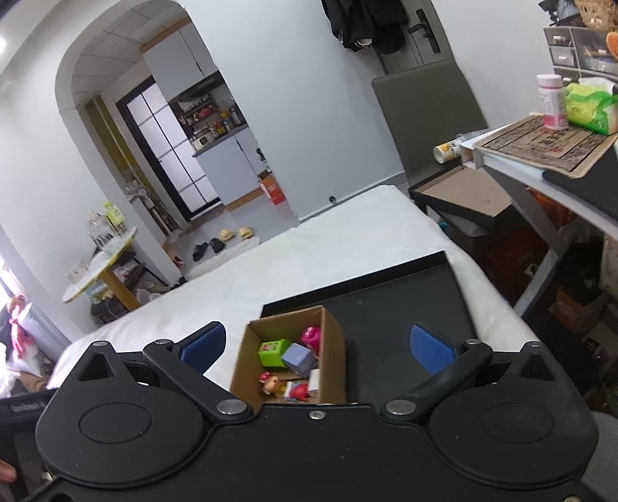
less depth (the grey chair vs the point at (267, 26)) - the grey chair
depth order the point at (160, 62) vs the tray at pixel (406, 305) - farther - the point at (160, 62)
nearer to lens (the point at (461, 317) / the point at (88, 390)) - the point at (88, 390)
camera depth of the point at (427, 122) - 87 cm
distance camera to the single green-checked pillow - no single green-checked pillow in view
